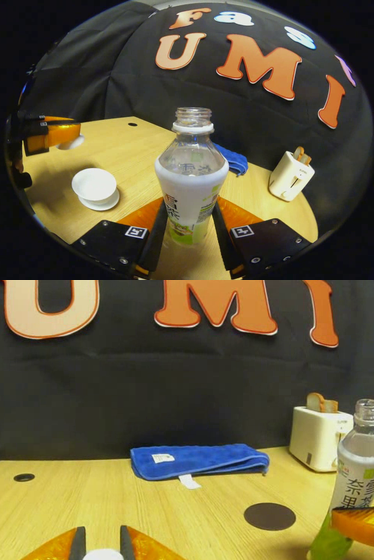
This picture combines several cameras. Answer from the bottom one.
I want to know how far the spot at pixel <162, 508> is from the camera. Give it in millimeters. It's roughly 413 mm from the lens.
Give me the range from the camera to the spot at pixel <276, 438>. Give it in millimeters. It's 748 mm away.
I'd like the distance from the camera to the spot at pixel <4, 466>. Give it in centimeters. That's 50.6 cm.
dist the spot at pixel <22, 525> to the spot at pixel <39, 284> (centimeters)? 67.3 cm or so.
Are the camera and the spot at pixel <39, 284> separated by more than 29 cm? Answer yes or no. Yes
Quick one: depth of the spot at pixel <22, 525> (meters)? The camera is 0.283 m from the spot at pixel <22, 525>.
